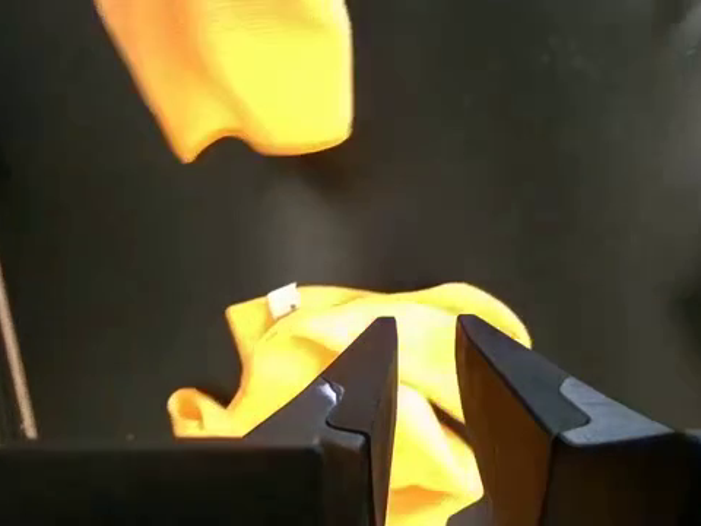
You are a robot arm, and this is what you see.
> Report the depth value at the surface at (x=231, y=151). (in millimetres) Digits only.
350
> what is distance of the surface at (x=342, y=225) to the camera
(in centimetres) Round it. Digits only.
34
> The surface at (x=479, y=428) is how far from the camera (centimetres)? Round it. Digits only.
9
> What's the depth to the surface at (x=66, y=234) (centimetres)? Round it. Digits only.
36
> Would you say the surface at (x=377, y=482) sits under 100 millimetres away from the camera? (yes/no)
Yes.
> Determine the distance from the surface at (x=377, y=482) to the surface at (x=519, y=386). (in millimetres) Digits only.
25
